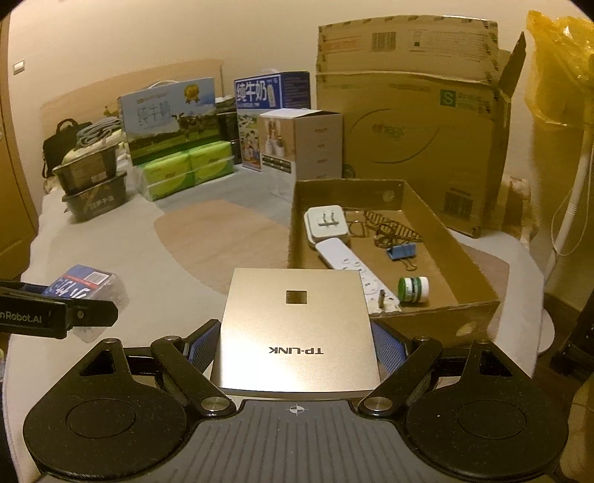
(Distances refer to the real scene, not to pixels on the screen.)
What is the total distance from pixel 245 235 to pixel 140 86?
5.287ft

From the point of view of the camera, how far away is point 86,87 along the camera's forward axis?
1.07m

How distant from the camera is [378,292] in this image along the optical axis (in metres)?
0.32

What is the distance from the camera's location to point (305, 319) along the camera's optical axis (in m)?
0.14

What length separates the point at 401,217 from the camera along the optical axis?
49.5 cm

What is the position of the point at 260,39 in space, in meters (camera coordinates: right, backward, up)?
(-0.211, -1.299, 1.326)

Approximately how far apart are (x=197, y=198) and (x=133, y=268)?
0.27 metres

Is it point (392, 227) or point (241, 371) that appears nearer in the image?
point (241, 371)

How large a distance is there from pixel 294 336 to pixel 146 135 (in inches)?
28.07

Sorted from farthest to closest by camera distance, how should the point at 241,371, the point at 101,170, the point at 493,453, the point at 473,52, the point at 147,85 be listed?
the point at 147,85
the point at 101,170
the point at 473,52
the point at 241,371
the point at 493,453

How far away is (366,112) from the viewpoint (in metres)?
0.48

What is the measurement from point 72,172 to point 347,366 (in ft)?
2.51

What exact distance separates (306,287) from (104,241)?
535mm

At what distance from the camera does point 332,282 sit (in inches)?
6.18

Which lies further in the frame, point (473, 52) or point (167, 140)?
point (167, 140)

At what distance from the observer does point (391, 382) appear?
0.215 ft

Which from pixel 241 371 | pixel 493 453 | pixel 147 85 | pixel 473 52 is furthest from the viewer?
pixel 147 85

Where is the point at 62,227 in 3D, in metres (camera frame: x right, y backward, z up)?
(-0.652, -0.573, 0.082)

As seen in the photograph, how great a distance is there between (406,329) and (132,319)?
0.32m

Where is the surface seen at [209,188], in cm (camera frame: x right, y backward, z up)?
(-21.8, -67.0, 17.4)

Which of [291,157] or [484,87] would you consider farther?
[291,157]

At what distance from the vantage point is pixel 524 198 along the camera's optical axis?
0.55 metres

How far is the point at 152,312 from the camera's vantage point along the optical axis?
1.066ft
